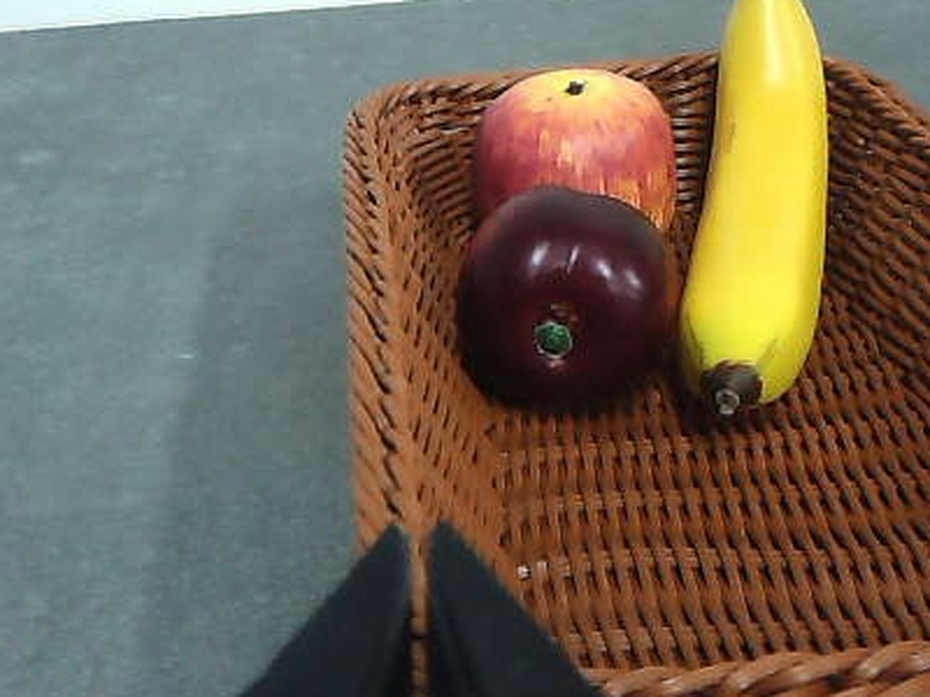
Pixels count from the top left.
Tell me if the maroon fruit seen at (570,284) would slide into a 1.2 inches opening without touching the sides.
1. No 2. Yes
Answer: 1
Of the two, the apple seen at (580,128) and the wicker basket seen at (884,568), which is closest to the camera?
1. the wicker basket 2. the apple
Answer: 1
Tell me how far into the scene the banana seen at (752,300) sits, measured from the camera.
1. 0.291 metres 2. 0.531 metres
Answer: 1
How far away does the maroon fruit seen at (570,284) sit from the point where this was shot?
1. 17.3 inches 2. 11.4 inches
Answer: 2
